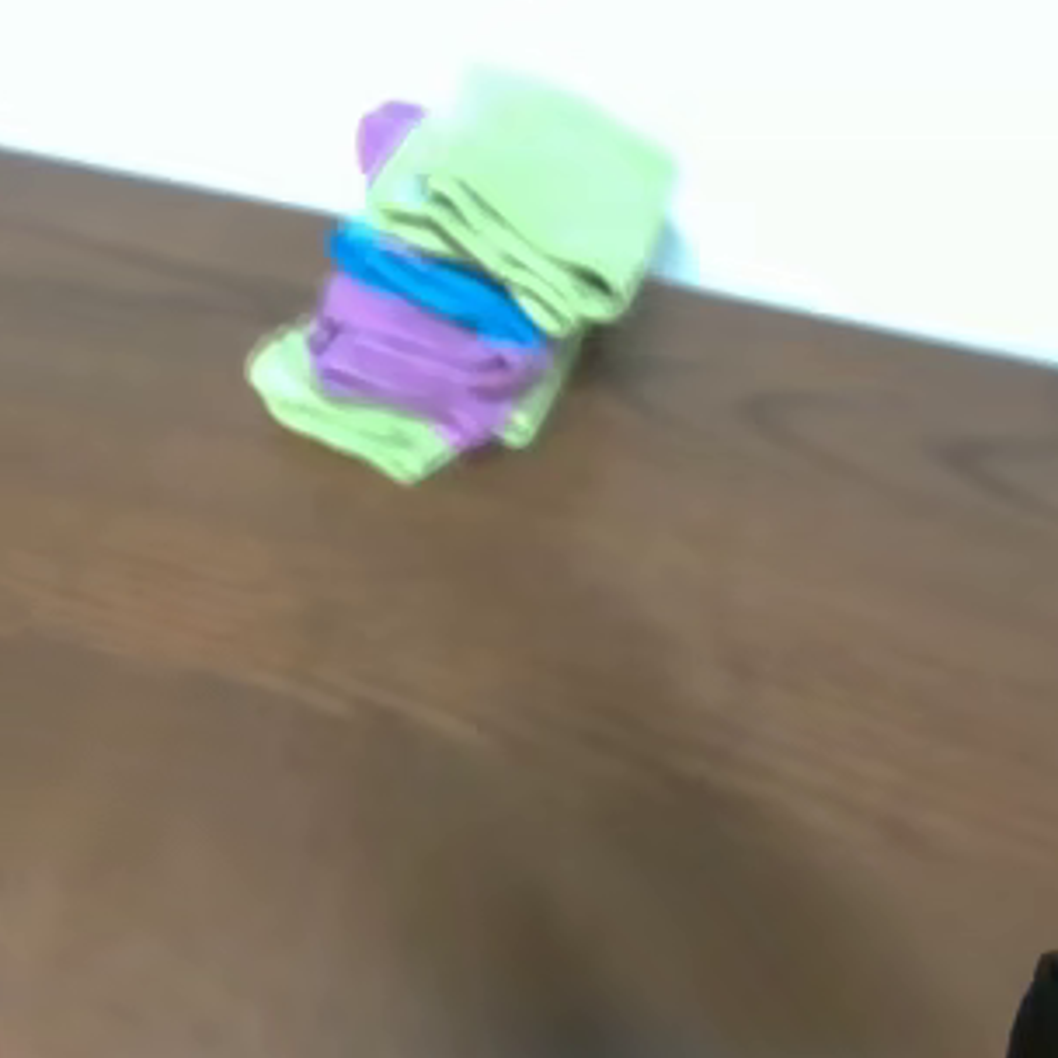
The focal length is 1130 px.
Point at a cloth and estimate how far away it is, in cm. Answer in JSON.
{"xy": [520, 189], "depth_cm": 51.5}
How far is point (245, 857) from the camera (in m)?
0.44
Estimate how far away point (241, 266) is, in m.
0.67
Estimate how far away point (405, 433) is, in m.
0.56
